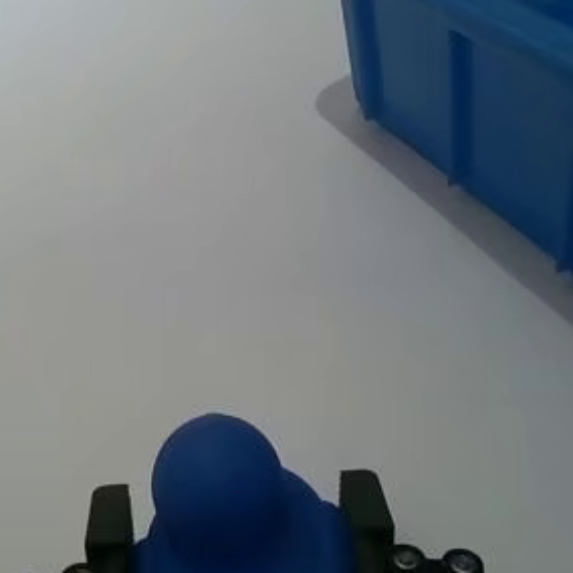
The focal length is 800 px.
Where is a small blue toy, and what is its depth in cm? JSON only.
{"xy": [233, 529], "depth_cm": 15.0}
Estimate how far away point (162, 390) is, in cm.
21.6
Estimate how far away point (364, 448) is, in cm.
19.1
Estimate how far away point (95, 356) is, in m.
0.229
